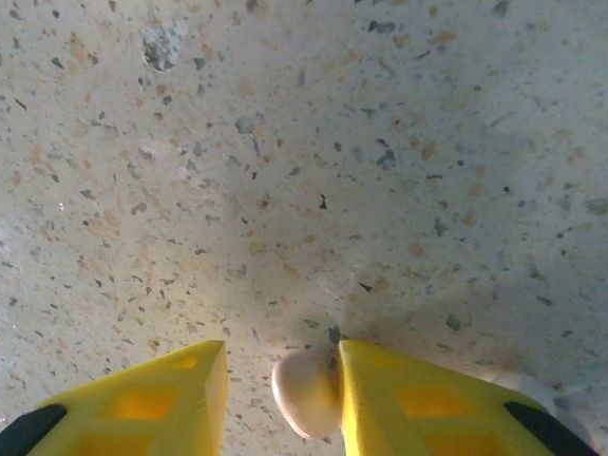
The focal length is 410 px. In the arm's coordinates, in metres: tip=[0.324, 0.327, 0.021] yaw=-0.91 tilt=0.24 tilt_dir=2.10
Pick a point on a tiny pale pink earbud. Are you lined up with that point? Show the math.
Tiny pale pink earbud: at (305, 393)
Spot straight below the gripper: (289, 333)
Error right in the picture ≈ 0.006 m
Error up in the picture ≈ -0.009 m
Picture right, in the arm's axes = (cos(yaw), sin(yaw)) = (cos(-0.91), sin(-0.91)) = (0.614, -0.790)
Picture up, in the arm's axes = (-sin(yaw), cos(yaw)) = (0.790, 0.614)
Move = error right × picture right + error up × picture up = 0.006 × (0.614, -0.790) + (-0.009) × (0.790, 0.614) = (-0.003, -0.010) m
Target = tip + move = (0.324, 0.327) + (-0.003, -0.010) = (0.321, 0.317) m
Distance to move = √((-0.003)² + (-0.010)²) = 0.010 m
Lined up (within 0.02 m)? 0.010 < 0.02, so yes
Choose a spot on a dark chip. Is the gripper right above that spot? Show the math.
Dark chip: at (160, 44)
Spot straight below the gripper: (289, 333)
Error right in the picture ≈ -0.025 m
Error up in the picture ≈ 0.066 m
Picture right, in the arm's axes = (cos(yaw), sin(yaw)) = (cos(-0.91), sin(-0.91)) = (0.614, -0.790)
Picture up, in the arm's axes = (-sin(yaw), cos(yaw)) = (0.790, 0.614)
Move = error right × picture right + error up × picture up = -0.025 × (0.614, -0.790) + 0.066 × (0.790, 0.614) = (0.037, 0.060) m
Target = tip + move = (0.324, 0.327) + (0.037, 0.060) = (0.361, 0.387) m
Distance to move = √(0.037² + 0.060²) = 0.070 m
Lined up (within 0.02 m)? 0.070 ≥ 0.02, so no
